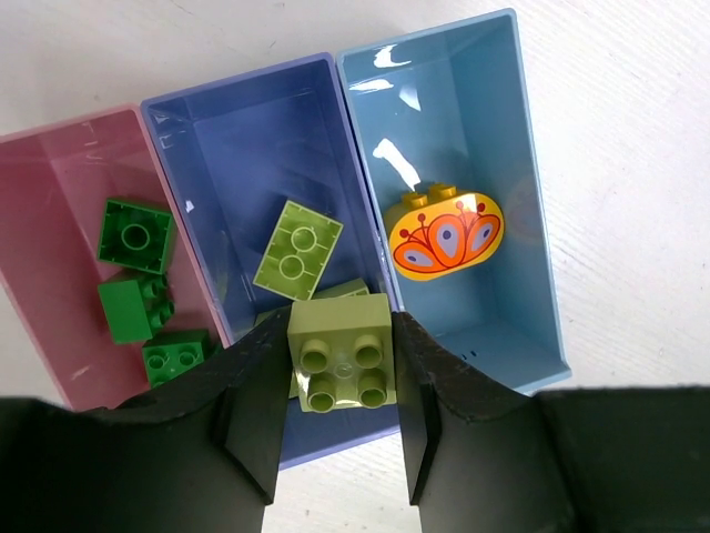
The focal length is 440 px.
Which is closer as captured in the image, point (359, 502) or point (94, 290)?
point (94, 290)

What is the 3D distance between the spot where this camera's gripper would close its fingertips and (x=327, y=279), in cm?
10.5

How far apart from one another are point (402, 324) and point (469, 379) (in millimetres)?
41

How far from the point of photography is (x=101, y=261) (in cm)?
21.3

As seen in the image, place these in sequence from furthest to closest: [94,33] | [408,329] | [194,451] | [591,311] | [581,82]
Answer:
1. [591,311]
2. [581,82]
3. [94,33]
4. [408,329]
5. [194,451]

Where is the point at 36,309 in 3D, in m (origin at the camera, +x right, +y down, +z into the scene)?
(-0.134, 0.015, 0.179)

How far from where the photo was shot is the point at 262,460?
10.3 centimetres

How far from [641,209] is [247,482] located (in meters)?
0.290

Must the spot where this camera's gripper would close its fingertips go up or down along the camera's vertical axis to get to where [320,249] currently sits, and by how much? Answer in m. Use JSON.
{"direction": "up", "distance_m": 0.028}

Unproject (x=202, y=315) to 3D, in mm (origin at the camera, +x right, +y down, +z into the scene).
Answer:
(-90, 25, 249)

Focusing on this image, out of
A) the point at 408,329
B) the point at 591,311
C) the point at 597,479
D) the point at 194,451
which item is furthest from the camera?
the point at 591,311

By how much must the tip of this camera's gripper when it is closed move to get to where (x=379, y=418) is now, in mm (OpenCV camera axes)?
(16, 54, 61)

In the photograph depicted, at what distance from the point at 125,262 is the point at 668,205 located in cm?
32.5

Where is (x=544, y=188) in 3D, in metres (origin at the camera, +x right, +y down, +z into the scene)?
(0.114, -0.052, 0.264)

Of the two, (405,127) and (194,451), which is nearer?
(194,451)

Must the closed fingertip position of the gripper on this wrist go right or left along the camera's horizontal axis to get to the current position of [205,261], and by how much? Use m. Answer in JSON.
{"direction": "left", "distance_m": 0.056}

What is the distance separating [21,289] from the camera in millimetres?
175

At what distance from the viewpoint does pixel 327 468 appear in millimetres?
290

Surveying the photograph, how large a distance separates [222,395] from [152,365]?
0.181 metres

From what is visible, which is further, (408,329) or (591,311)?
(591,311)

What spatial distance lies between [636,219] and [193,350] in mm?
283

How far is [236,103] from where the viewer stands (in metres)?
0.206

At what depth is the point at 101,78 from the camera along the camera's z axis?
21.7 centimetres

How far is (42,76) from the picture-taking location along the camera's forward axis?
213 millimetres

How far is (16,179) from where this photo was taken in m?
0.189

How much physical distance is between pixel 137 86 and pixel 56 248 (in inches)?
3.57

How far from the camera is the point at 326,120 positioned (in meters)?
0.226
